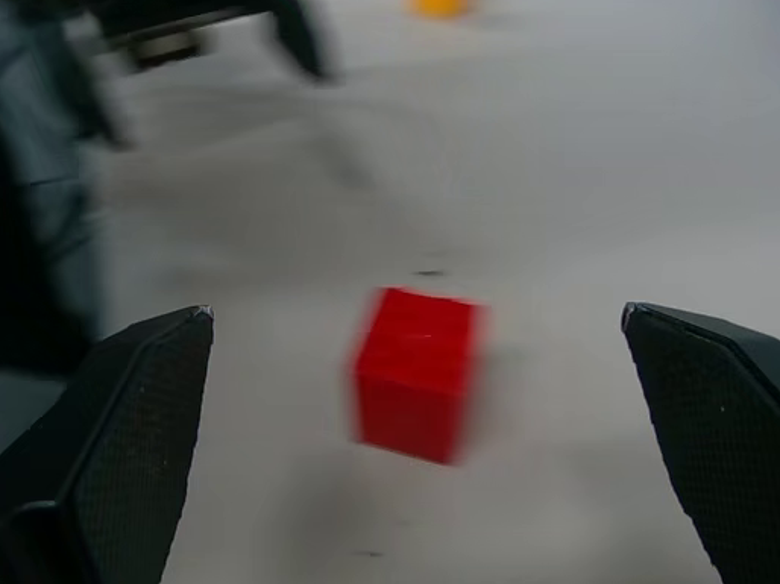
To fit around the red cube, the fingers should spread three centimetres.
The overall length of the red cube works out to four centimetres.
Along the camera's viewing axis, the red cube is fifteen centimetres out.
